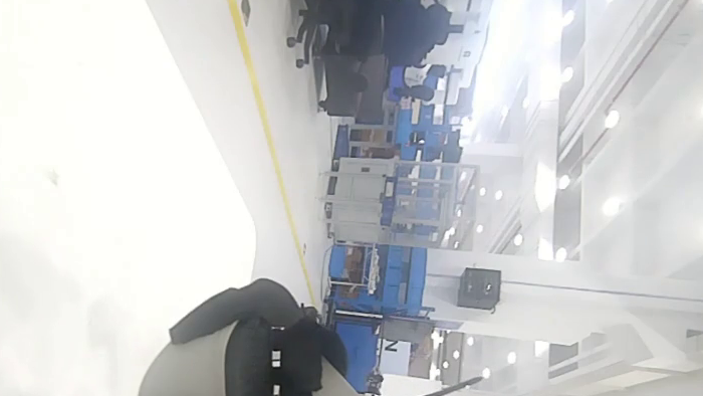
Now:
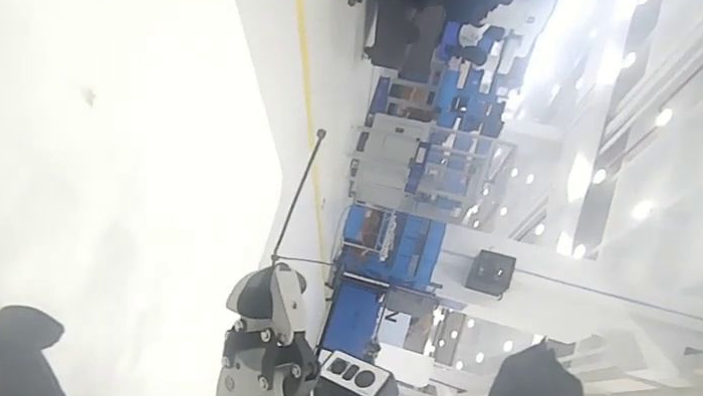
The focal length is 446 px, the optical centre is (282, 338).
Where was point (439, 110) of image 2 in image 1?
[399, 145]
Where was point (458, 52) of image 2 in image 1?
[406, 92]
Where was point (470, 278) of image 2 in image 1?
[460, 297]
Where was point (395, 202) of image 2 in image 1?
[373, 236]
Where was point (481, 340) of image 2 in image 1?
[484, 355]
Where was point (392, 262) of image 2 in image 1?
[381, 294]
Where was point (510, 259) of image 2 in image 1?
[495, 272]
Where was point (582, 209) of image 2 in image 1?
[555, 214]
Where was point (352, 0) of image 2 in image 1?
[299, 63]
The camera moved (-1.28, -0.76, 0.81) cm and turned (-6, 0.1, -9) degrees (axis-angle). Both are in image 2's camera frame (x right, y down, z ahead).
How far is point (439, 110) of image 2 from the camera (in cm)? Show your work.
Match in image 1: (399, 145)
Lens distortion: small
With the camera's turn undone = (399, 145) rotated by (6, -0.1, 9) degrees = (438, 109)
Shift in x = 438 − 439 = -1 px, too small to triangulate
Depth by eye ≈ 598.9 cm
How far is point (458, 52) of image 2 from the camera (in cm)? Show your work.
Match in image 1: (406, 92)
Lens distortion: small
With the camera's turn undone = (406, 92) rotated by (6, -0.1, 9) degrees = (456, 52)
Shift in x = 456 − 458 = -2 px, too small to triangulate
Depth by eye ≈ 440.0 cm
